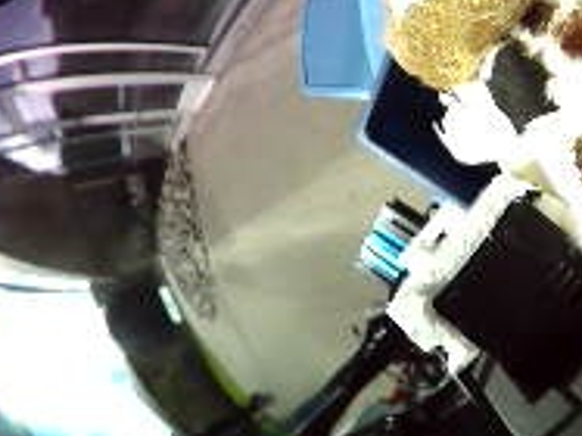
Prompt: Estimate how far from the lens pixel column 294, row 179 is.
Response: From the viewpoint of this photo, pixel column 294, row 179 is 1.78 m away.

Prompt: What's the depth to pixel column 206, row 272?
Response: Pixel column 206, row 272 lies at roughly 4.62 m from the camera.

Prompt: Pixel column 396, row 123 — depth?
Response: The distance from the camera to pixel column 396, row 123 is 0.27 m.

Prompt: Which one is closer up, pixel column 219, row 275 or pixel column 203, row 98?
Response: Between pixel column 219, row 275 and pixel column 203, row 98, the lens is nearest to pixel column 203, row 98.

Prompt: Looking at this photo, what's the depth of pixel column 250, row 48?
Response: Along the camera's viewing axis, pixel column 250, row 48 is 1.73 m out.

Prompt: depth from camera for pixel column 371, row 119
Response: The camera's distance to pixel column 371, row 119 comes out to 0.24 m.

